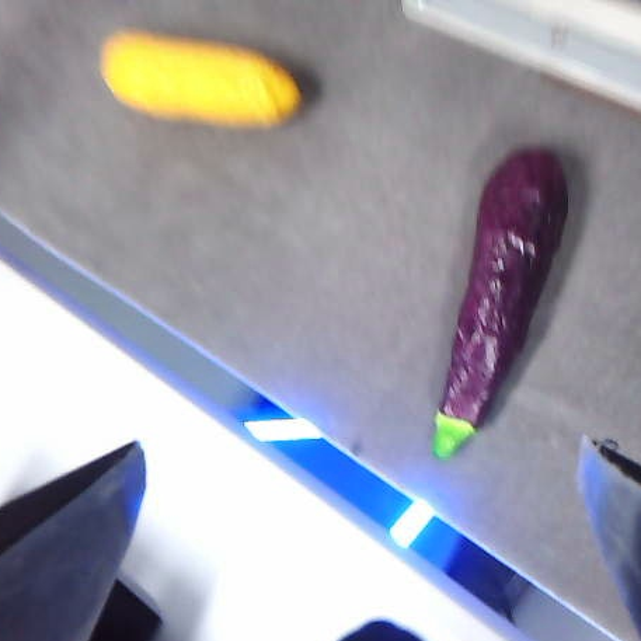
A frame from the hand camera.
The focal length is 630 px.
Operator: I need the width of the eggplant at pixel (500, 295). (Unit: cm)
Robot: 3.5 centimeters
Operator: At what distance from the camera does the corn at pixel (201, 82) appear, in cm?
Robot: 36.5 centimeters
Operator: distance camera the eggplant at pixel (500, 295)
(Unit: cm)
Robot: 31.2 centimeters
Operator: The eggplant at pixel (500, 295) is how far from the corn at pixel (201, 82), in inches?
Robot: 8.3 inches
